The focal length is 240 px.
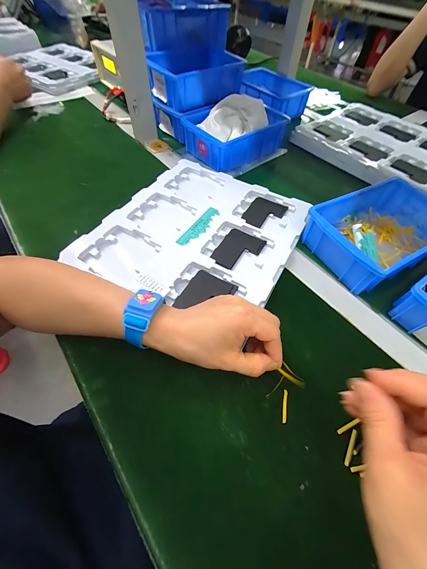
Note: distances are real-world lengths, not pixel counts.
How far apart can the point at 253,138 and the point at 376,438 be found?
501 millimetres

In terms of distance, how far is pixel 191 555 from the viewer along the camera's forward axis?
0.607 feet

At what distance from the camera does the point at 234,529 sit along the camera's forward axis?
0.194 metres

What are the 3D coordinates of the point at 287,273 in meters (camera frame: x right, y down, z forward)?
(0.110, -0.016, 0.350)

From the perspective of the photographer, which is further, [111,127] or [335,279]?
[111,127]

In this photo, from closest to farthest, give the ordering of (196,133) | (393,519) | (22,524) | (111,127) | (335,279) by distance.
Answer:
1. (393,519)
2. (22,524)
3. (335,279)
4. (196,133)
5. (111,127)

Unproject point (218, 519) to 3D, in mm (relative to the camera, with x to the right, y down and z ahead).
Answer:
(4, 197, 198)

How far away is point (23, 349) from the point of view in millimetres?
1008

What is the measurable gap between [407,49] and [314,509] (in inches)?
40.77

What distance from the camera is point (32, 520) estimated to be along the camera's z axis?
186mm

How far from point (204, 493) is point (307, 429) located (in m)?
0.114

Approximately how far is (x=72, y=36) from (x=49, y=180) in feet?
6.578

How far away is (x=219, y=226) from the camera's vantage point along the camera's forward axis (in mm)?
381

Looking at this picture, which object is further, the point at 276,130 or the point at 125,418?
the point at 276,130

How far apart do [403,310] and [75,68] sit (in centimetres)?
116.3

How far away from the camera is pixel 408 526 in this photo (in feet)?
0.398

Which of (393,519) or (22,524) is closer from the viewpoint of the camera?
(393,519)

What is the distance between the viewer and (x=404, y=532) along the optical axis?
12.2 cm

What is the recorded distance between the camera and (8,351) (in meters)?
1.009

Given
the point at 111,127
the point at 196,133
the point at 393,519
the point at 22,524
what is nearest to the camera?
the point at 393,519

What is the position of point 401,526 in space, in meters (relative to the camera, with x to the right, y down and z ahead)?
(0.098, 0.127, 0.123)

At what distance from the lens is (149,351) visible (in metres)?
0.273

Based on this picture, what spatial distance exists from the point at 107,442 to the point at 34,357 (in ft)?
3.212
